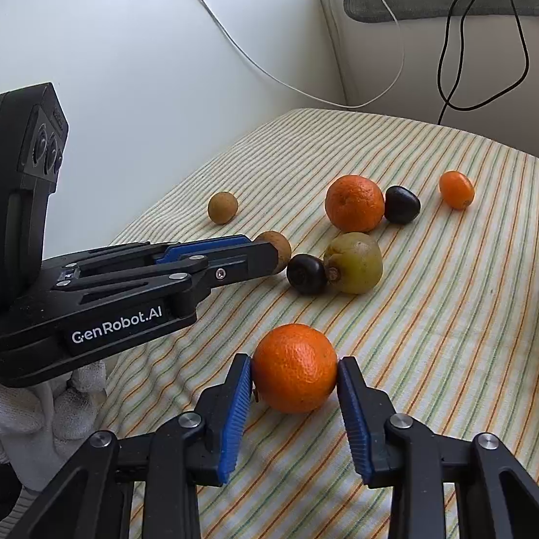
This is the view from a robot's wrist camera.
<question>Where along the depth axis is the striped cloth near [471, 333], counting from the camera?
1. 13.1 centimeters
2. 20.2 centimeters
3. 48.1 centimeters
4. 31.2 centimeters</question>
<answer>1.</answer>
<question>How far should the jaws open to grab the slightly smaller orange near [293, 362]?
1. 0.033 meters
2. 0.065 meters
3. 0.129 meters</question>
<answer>1.</answer>
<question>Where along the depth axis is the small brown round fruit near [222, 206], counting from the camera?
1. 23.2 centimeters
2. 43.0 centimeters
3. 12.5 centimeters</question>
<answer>1.</answer>
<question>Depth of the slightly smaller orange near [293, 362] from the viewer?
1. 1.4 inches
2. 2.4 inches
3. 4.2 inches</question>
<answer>3.</answer>
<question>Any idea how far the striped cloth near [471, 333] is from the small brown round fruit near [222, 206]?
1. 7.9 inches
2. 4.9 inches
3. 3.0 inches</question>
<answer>1.</answer>
